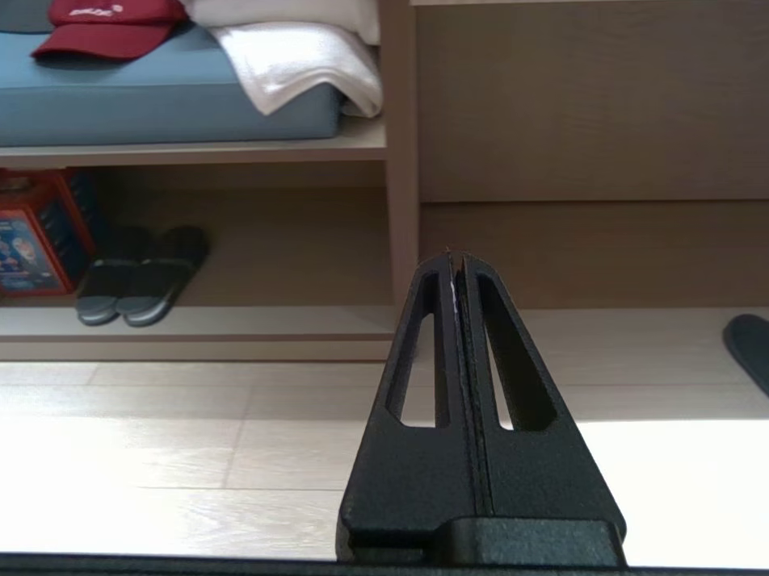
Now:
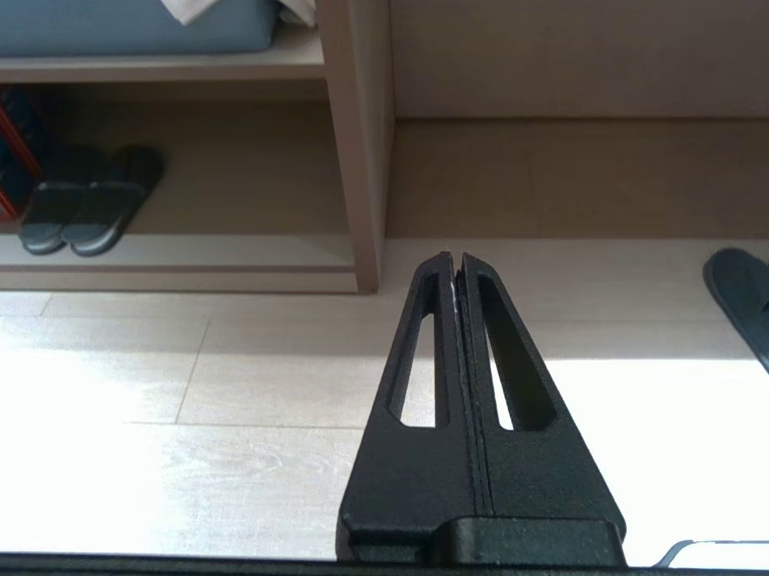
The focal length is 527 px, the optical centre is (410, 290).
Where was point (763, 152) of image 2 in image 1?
[763, 230]
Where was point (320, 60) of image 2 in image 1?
[382, 144]
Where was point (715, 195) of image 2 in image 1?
[724, 268]
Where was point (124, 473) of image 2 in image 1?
[172, 539]
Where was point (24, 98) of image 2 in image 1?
[88, 185]
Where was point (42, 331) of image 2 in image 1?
[89, 400]
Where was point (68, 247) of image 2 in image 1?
[121, 318]
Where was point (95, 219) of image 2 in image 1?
[148, 292]
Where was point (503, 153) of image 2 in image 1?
[523, 233]
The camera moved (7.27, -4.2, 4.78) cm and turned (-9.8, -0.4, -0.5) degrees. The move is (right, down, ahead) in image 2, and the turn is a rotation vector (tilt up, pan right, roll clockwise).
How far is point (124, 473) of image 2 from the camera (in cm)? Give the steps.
In image 1: (172, 539)
Lens distortion: small
Corrected for the turn = (172, 539) rotated by (9.8, 0.4, 0.5) degrees = (189, 434)
Shift in x = 189 − 124 = 65 px
Pixels from centre = 189 − 410 = -221 px
Depth = (focal length × move right − pixels from centre × move ahead) ÷ shift = (527 × 7.27 − (-221) × 4.78) ÷ 65 = (3831.29 − (-1056.38)) ÷ 65 = 4887.67 ÷ 65 = 75.2 cm
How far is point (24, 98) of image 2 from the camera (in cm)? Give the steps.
In image 1: (88, 185)
Lens distortion: small
Corrected for the turn = (88, 185) rotated by (9.8, 0.4, 0.5) degrees = (78, 85)
Shift in x = 78 − 24 = 54 px
Pixels from centre = 78 − 410 = -332 px
Depth = (focal length × move right − pixels from centre × move ahead) ÷ shift = (527 × 7.27 − (-332) × 4.78) ÷ 54 = (3831.29 − (-1586.96)) ÷ 54 = 5418.25 ÷ 54 = 100.3 cm
